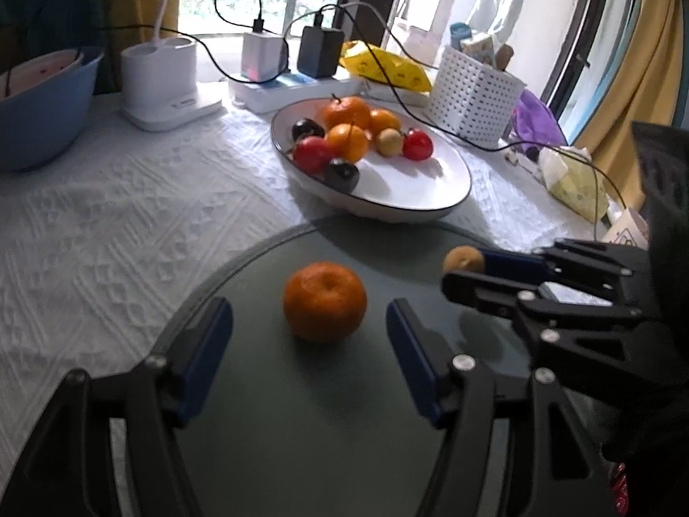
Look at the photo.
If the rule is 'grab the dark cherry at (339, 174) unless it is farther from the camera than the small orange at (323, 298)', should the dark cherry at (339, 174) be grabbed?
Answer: No
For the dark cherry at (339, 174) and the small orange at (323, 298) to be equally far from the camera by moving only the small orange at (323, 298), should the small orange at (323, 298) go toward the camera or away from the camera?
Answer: Away from the camera
